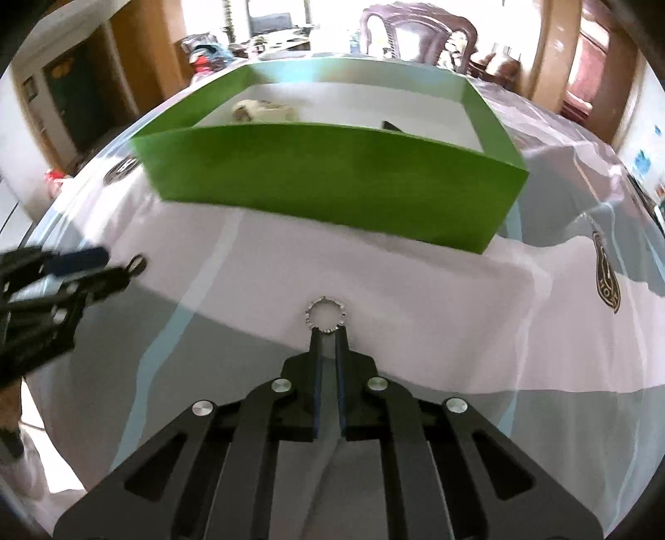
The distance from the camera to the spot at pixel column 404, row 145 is eleven centimetres.
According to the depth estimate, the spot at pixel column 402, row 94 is twenty-four centimetres from the camera.
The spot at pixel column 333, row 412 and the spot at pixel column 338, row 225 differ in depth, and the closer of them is the spot at pixel column 333, row 412.
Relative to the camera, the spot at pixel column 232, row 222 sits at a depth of eighteen centimetres.
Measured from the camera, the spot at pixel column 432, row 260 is fifteen centimetres away.
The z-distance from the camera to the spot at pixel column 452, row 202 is thirteen centimetres.
